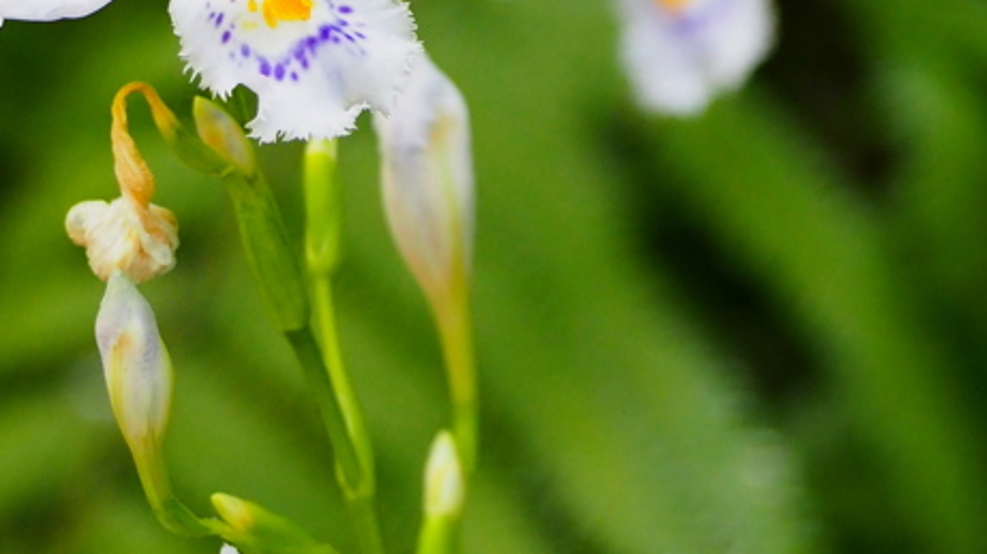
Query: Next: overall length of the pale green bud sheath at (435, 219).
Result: 4 cm.
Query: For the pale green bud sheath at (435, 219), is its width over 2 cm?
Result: No.
